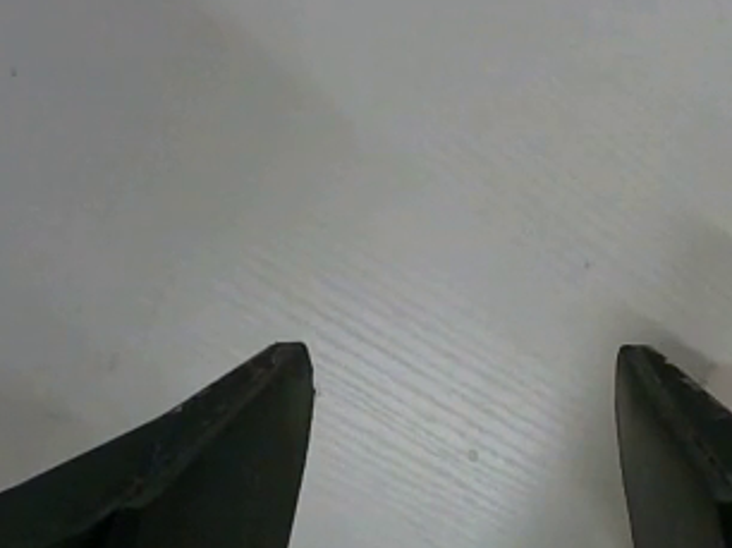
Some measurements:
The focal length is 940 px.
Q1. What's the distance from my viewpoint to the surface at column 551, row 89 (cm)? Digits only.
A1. 28.8

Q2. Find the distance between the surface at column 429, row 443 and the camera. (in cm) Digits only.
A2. 25.7

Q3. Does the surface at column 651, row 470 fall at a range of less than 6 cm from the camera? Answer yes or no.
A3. No

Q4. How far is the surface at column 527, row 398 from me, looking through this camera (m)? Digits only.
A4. 0.269

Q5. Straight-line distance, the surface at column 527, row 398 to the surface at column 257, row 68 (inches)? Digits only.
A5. 4.7

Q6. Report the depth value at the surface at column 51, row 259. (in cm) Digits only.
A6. 23.3

